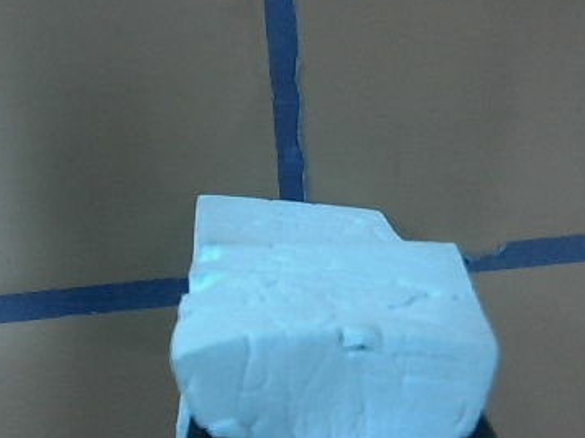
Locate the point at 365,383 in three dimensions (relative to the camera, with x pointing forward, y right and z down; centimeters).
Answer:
(14.3, 1.3, 3.0)

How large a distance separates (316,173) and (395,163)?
0.026 metres

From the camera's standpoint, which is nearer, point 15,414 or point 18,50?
point 18,50

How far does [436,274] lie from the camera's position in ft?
0.531

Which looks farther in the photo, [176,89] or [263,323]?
[176,89]

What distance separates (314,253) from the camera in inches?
6.61

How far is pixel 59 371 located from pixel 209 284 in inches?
5.39

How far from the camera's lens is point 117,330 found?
267 mm

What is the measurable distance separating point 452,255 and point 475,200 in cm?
9.7

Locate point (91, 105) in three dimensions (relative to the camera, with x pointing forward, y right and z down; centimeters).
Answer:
(24.4, -6.5, -3.6)

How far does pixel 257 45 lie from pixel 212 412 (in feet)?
0.442

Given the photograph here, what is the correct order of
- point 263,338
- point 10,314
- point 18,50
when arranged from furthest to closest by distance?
1. point 10,314
2. point 18,50
3. point 263,338

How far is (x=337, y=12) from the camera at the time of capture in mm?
240

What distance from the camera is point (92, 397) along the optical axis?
273 millimetres

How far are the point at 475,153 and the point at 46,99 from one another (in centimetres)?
14.1

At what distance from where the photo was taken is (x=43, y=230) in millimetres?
255

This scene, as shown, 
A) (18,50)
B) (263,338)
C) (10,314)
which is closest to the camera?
(263,338)

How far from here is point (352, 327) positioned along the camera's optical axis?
142 millimetres

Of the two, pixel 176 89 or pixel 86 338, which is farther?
pixel 86 338

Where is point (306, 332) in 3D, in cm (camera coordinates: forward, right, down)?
(14.1, 0.3, 2.0)

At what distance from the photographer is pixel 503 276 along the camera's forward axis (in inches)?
10.63

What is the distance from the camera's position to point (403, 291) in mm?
155

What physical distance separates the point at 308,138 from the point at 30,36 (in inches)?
3.69
